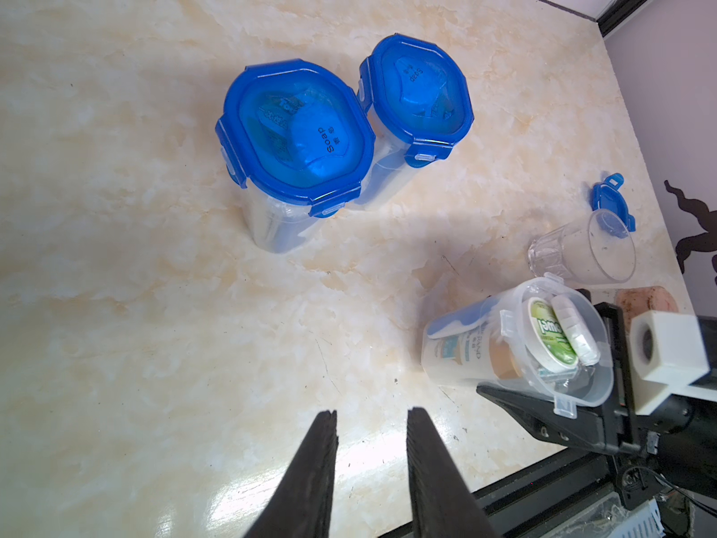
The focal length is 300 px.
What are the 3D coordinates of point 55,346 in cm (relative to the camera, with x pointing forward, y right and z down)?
(23.0, -22.0, 5.3)

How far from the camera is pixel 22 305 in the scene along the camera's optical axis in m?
0.23

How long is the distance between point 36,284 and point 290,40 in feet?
1.06

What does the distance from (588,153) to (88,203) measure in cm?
68.9

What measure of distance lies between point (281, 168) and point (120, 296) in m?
0.18

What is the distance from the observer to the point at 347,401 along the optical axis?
0.29 metres

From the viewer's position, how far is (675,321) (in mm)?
168

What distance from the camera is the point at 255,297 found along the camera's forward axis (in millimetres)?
282

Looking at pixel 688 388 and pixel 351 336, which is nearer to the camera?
pixel 688 388

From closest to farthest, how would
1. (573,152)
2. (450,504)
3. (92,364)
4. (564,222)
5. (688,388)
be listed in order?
(450,504), (688,388), (92,364), (564,222), (573,152)

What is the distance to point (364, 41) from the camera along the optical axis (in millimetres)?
381

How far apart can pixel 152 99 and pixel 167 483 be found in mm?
305

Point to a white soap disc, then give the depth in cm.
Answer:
[570, 332], 19.6 cm

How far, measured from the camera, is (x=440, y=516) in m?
0.06

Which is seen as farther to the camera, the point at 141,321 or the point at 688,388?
the point at 141,321

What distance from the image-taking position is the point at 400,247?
1.129 ft

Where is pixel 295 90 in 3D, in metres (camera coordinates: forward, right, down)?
(0.173, -0.036, -0.097)

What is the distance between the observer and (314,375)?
11.31 inches

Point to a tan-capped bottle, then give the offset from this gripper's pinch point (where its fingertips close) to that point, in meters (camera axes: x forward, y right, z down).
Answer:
(500, 357), offset (0.115, 0.097, 0.011)
